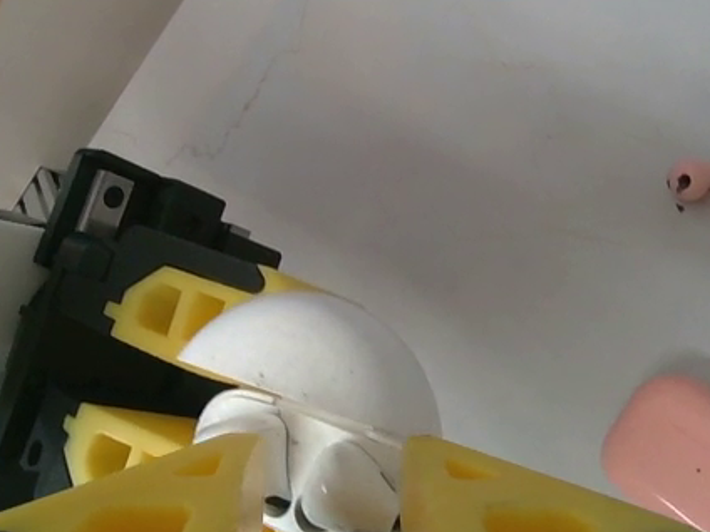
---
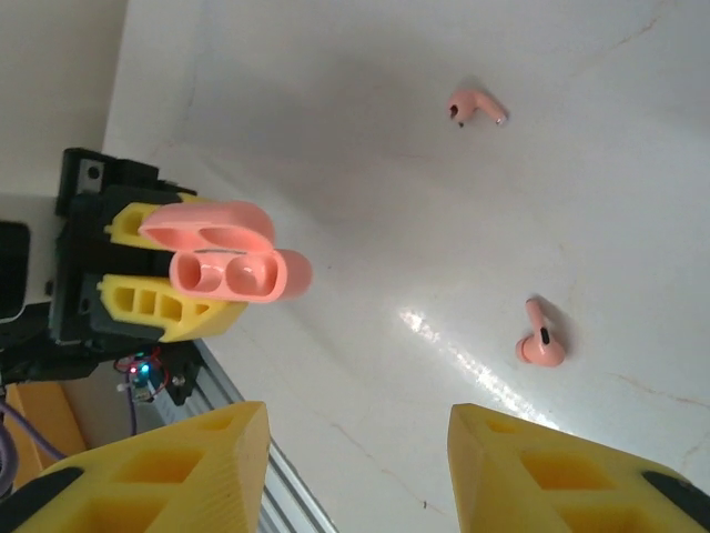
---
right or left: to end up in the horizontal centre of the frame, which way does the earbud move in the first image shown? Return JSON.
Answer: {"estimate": "left"}
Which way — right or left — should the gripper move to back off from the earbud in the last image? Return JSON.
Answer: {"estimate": "left"}
